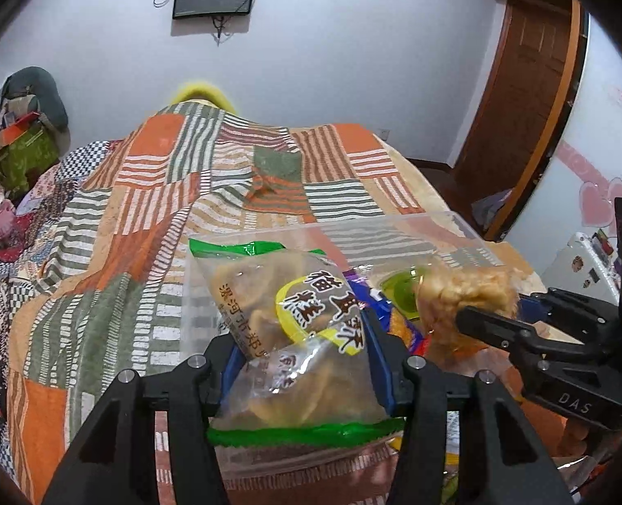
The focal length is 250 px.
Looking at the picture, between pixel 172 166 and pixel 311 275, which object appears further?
pixel 172 166

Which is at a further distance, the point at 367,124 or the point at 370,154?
the point at 367,124

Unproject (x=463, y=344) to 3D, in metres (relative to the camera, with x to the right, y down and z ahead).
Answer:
(0.106, 0.064, 0.143)

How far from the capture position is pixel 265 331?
0.265ft

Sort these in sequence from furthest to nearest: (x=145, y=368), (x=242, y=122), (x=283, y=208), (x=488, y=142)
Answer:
(x=488, y=142), (x=242, y=122), (x=283, y=208), (x=145, y=368)

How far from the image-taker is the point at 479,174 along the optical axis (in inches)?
66.50

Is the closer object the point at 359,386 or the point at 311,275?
the point at 359,386

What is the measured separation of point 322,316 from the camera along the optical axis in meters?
0.087

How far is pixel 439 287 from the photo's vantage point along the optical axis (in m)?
0.143

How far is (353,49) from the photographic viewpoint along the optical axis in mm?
1113

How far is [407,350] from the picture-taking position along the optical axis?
83mm

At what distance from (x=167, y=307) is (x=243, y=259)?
0.508 feet

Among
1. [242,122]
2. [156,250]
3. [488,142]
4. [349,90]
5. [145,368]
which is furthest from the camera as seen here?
[488,142]

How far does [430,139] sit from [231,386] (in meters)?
2.246

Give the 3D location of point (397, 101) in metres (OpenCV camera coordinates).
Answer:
(0.618, -1.065, 1.465)

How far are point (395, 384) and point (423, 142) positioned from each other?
2189mm

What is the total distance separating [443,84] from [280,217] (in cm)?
192.3

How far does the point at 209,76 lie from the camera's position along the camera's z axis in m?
1.023

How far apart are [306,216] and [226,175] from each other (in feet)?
0.529

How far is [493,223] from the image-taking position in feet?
3.636

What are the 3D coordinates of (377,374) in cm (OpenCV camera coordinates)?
(2.3, 4.2, 7.7)

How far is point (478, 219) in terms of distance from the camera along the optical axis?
1.464 metres

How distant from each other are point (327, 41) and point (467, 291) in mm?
1532
